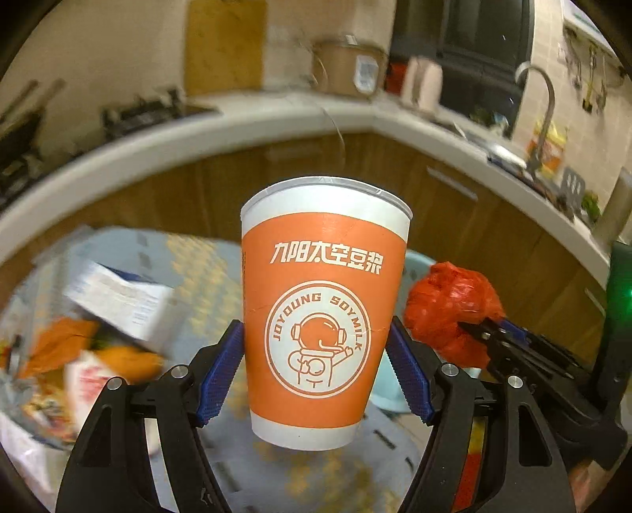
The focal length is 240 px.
Looking at this photo, what's the depth of the white box seen at [119, 304]? Round it.

6 in.

Okay, the patterned cloth seen at [198, 261] versus the bin seen at [415, 264]: which one's closer to the camera?

The patterned cloth.

From the patterned cloth seen at [198, 261], how far is the red bag seen at [446, 312]? Round it.

10 in.

Report the depth value at pixel [431, 286]. Round it.

8 in.

How far into the scene is the red bag seen at [446, 312], counting from the camera? Round it.

7 in.

closer one? pixel [401, 60] / pixel [502, 166]

Pixel [502, 166].

Let me know the depth of pixel [390, 259]. Round it.

4 in.

